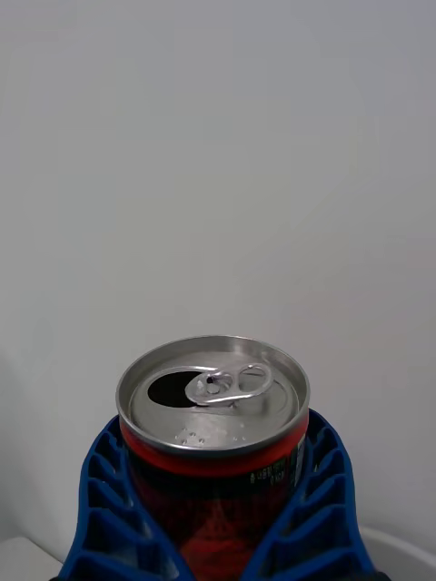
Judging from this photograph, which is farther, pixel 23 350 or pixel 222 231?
pixel 23 350

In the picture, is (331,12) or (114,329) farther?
(114,329)

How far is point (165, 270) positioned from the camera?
0.289 m

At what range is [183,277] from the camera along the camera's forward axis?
0.278 m

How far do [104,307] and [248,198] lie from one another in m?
0.193

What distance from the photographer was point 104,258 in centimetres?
33.6

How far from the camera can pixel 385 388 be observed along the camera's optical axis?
0.205 meters

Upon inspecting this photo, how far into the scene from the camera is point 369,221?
197 mm

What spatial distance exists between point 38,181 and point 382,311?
1.174ft

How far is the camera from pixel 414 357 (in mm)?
195

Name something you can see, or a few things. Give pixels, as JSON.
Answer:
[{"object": "red can", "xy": [215, 454]}]

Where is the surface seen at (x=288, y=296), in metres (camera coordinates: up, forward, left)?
(-0.003, 0.231, -0.046)

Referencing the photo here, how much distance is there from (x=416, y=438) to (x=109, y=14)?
14.35 inches

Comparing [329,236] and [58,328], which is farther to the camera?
[58,328]

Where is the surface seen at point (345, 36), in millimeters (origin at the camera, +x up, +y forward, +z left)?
(133, 184, -67)

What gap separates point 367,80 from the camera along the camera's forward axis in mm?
182

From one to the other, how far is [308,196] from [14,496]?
70.0 centimetres

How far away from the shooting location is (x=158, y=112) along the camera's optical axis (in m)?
0.264
